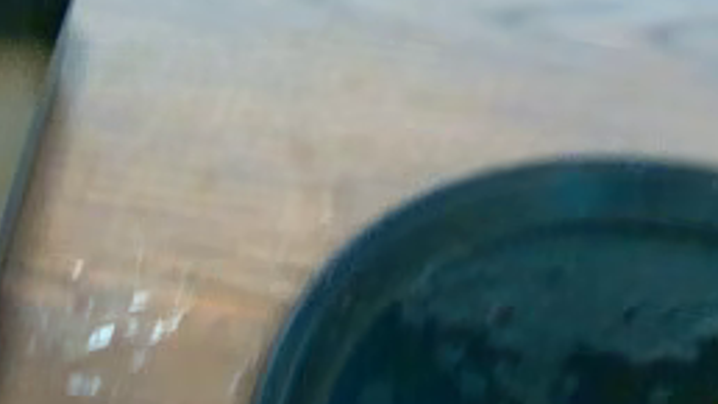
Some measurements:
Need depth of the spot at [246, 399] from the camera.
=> Approx. 27.5 cm
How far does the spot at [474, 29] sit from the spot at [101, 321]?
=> Approx. 29.1 cm
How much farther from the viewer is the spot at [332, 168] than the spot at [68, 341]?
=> Approx. 10.0 cm
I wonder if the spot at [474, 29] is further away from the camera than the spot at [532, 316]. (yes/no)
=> Yes
